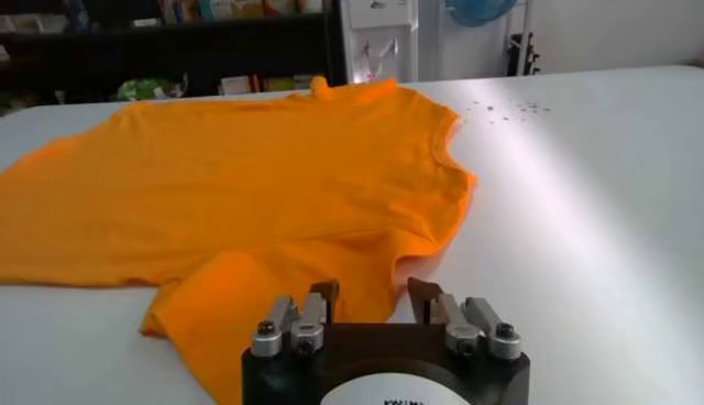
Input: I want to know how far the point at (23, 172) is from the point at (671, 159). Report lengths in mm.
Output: 655 mm.
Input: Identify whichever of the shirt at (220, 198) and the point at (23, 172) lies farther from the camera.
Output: The point at (23, 172).
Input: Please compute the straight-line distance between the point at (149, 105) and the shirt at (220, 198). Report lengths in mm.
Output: 359 mm.
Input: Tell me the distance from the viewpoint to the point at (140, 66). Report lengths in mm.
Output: 1937 mm.
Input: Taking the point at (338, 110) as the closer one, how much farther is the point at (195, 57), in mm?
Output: 1404 mm.
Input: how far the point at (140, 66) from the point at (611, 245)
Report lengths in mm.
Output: 2300 mm.
